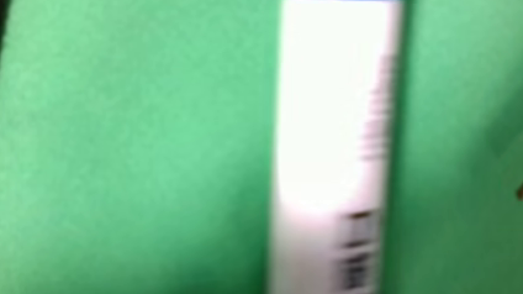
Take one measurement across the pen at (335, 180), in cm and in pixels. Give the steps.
Actual span ≈ 1.5 cm
Edge pixels: (274, 176), (387, 184)
Span in the image = sqrt((387 - 274)^2 + (184 - 176)^2) = 113 px
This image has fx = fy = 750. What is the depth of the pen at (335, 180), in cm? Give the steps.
Distance = focal length * actual span / span in the image = 750 * 1.5 / 113 = 10.0 cm
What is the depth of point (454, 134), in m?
0.111
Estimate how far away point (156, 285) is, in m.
0.117
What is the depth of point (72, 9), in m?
0.103
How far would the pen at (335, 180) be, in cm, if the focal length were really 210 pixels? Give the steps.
Distance = focal length * actual span / span in the image = 210 * 1.5 / 113 = 2.8 cm
